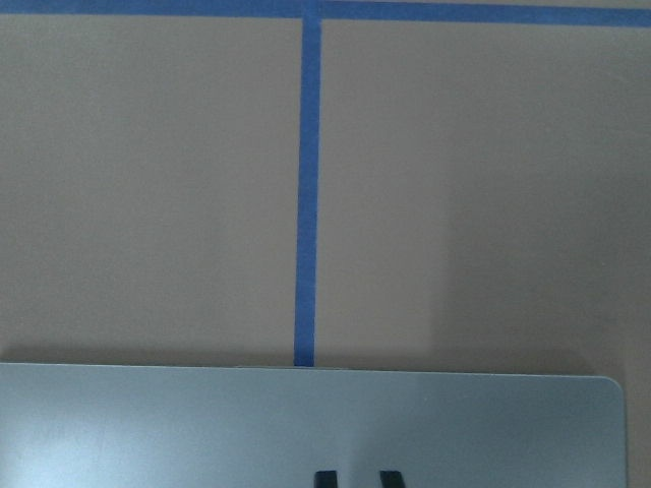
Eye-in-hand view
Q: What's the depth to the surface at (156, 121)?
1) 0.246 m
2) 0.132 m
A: 1
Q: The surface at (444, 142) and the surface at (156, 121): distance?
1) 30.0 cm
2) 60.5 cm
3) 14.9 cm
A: 3
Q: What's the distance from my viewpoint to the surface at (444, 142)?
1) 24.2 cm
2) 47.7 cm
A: 1
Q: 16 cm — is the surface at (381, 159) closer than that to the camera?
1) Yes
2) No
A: 2
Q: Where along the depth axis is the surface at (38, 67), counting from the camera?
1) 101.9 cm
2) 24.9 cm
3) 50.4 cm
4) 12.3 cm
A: 2
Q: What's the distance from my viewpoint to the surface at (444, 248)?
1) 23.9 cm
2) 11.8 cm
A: 1
